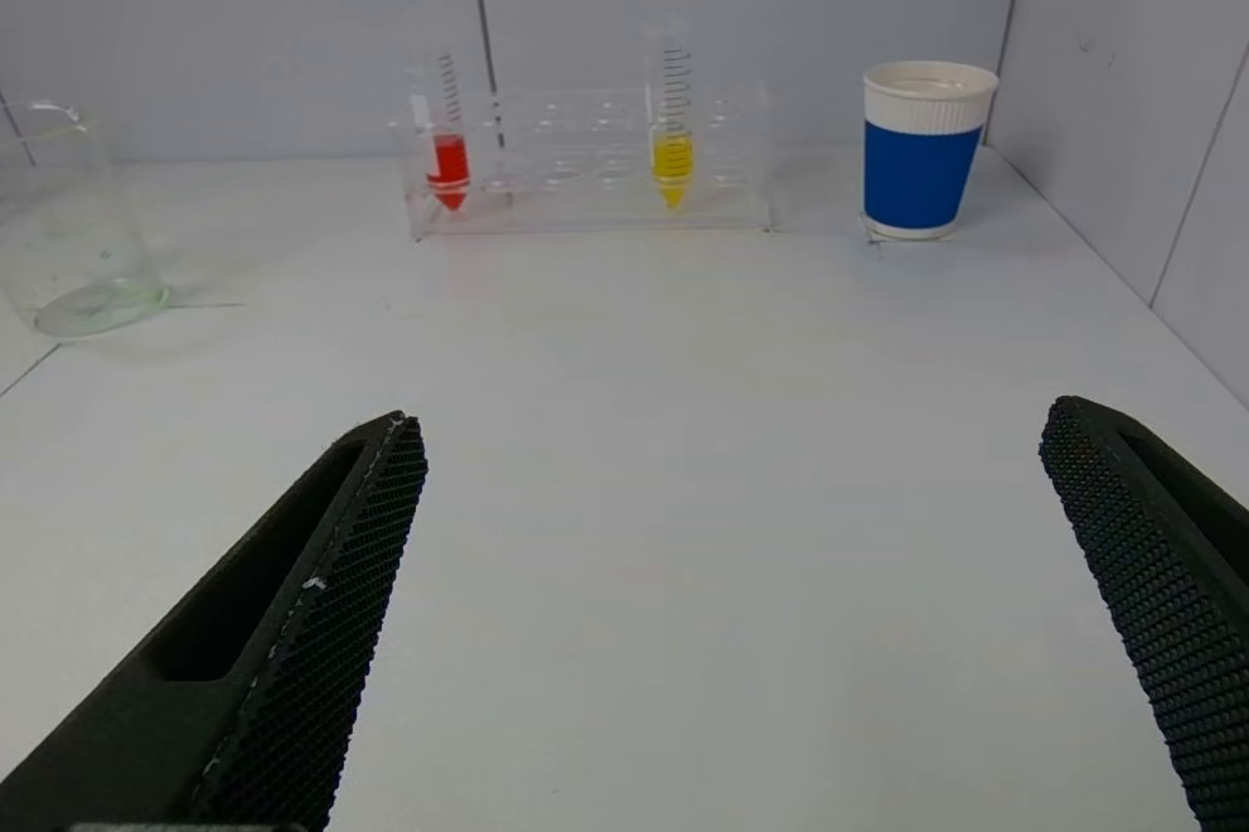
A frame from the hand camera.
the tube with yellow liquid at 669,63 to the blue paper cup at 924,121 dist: 15.2 cm
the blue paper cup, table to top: 8.8 cm
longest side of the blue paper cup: 10.8 cm
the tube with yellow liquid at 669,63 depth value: 48.6 cm
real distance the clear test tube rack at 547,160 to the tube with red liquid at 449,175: 12.6 cm
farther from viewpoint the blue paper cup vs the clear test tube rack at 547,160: The clear test tube rack
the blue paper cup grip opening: 6.2 cm
